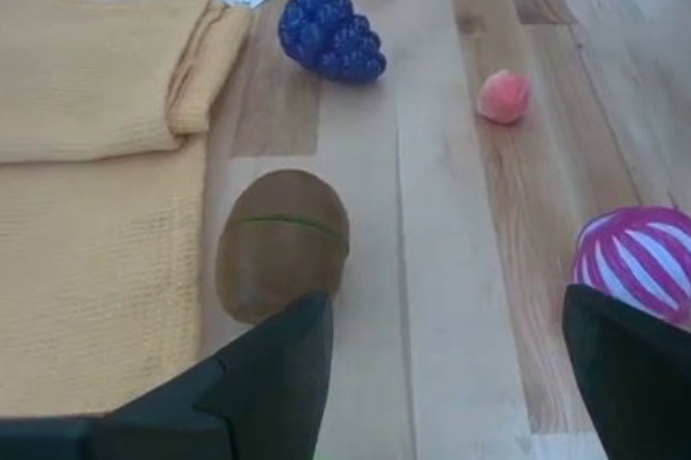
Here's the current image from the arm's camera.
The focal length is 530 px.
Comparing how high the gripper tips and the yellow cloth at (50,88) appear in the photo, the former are lower.
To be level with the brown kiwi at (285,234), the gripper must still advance 8.5 centimeters.
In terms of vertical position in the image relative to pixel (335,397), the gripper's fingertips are further up.
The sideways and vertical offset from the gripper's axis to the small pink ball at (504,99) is 4.5 centimeters to the right and 1.5 centimeters up.
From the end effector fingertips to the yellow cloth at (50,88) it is 27.6 centimeters.
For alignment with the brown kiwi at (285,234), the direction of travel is left.
